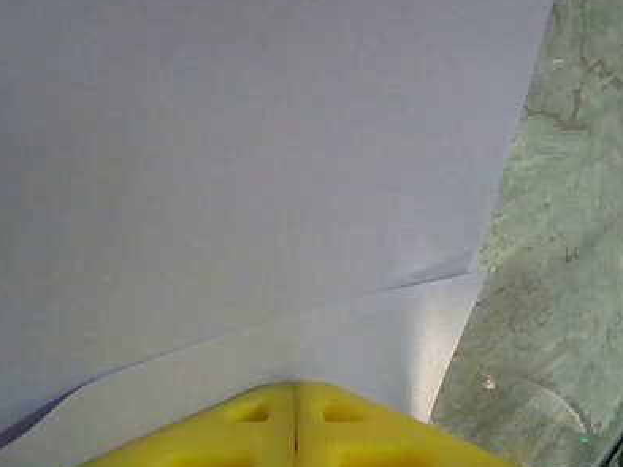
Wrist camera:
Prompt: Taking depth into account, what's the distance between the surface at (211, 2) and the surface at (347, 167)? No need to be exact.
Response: 3 centimetres

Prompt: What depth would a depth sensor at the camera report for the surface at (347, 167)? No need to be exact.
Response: 9 centimetres

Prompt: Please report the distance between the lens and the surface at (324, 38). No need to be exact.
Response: 8 centimetres

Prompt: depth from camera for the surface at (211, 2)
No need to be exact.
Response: 6 centimetres

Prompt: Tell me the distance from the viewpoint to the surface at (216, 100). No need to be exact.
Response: 7 centimetres

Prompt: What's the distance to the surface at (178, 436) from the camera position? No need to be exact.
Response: 7 centimetres

